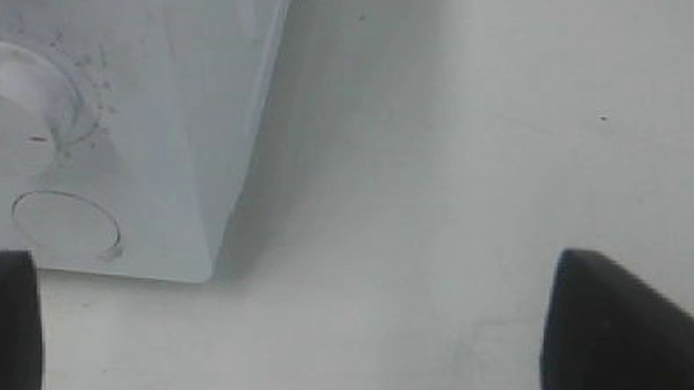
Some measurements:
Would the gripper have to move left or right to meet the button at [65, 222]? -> My answer: left.
